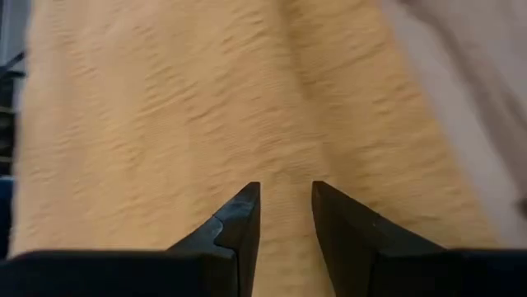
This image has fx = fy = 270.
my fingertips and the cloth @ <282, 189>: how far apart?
About 1.7 cm
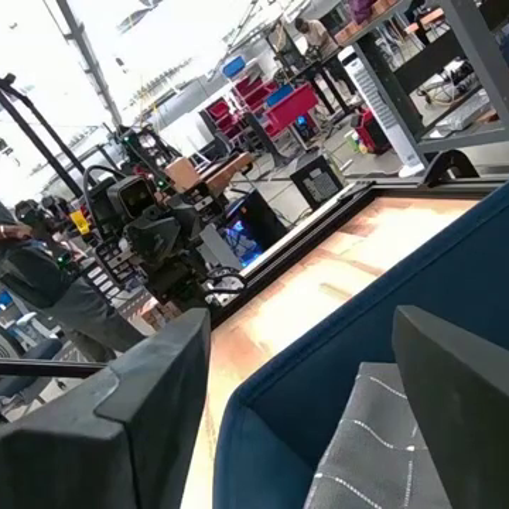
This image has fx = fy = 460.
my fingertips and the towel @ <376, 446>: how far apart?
About 11.4 cm
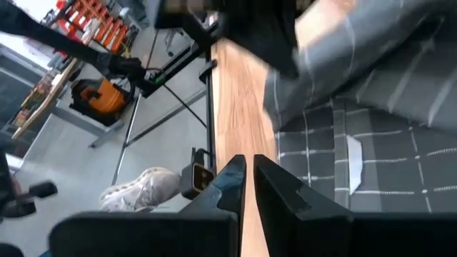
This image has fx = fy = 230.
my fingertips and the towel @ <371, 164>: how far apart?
About 17.8 cm
